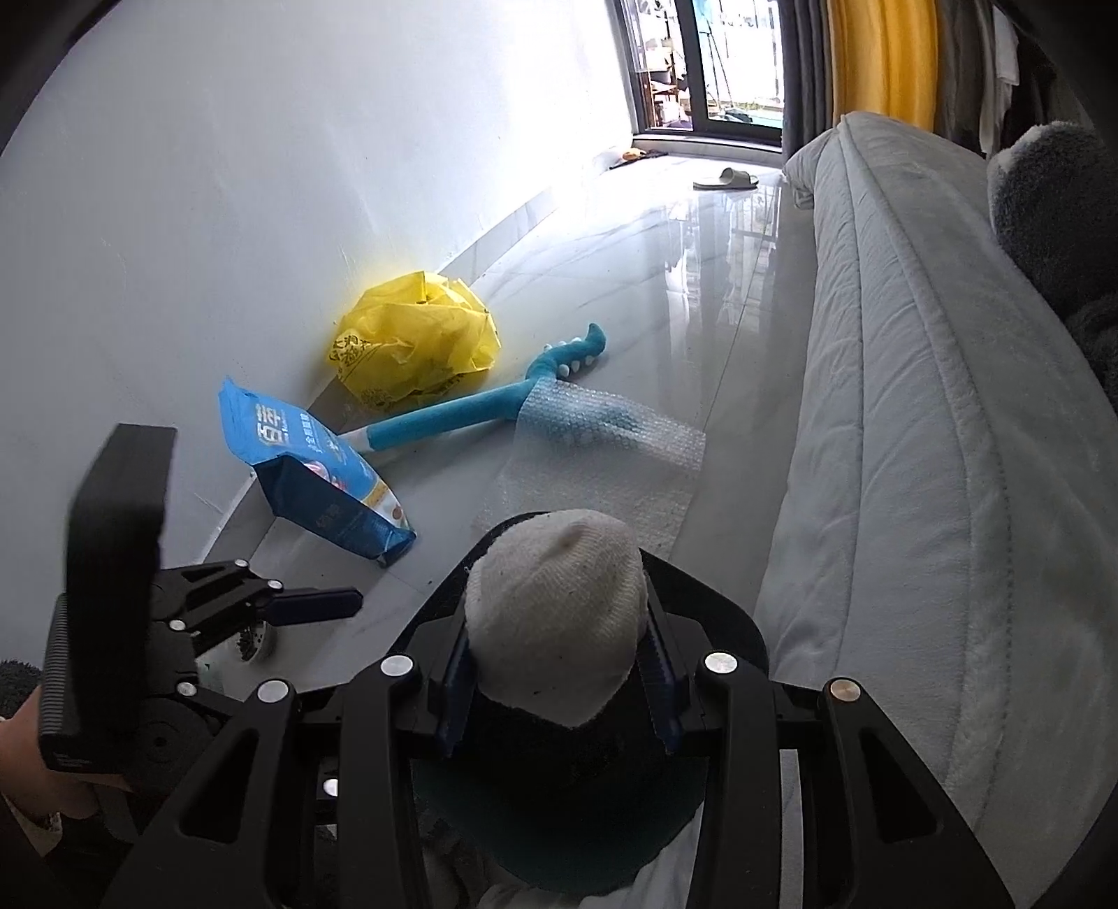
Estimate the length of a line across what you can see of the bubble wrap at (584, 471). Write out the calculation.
Physical size: about 29.1 cm
Opposite edges: (511, 452), (690, 500)
Size in pixels = sqrt((690 - 511)^2 + (500 - 452)^2) = 185 px
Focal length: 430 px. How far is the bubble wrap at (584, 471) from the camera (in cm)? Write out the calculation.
Depth = focal length * physical size / size in pixels = 430 * 29.1 / 185 = 67.6 cm
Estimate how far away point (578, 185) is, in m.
1.365
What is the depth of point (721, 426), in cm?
65.4
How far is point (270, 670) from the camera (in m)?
0.563
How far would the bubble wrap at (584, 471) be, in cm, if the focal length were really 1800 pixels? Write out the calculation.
Depth = focal length * physical size / size in pixels = 1800 * 29.1 / 185 = 283.1 cm
